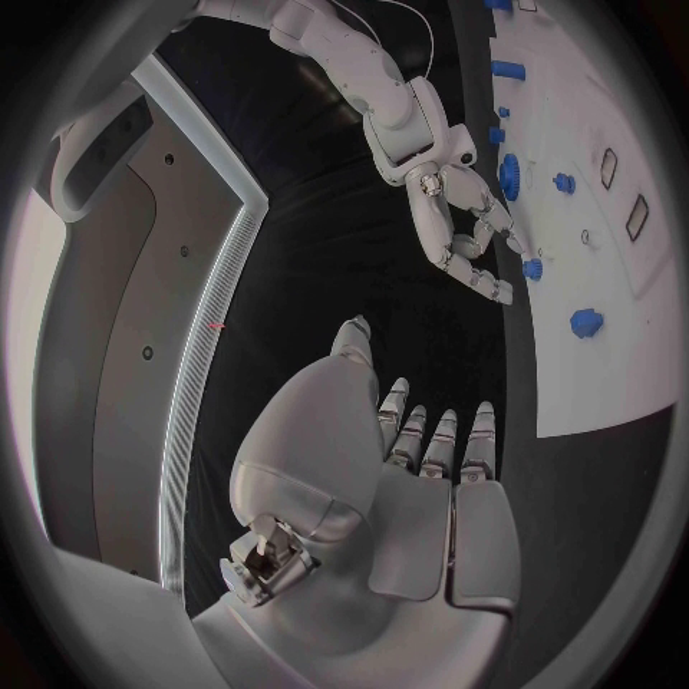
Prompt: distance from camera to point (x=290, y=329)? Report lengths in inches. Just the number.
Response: 34

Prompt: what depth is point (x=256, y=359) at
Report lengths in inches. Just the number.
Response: 36

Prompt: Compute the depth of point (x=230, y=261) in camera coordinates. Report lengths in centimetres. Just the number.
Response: 125

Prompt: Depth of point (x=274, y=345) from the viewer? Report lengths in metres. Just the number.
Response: 0.87

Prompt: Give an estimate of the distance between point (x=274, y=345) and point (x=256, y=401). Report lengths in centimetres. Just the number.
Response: 23

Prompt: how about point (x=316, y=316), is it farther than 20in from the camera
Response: Yes.

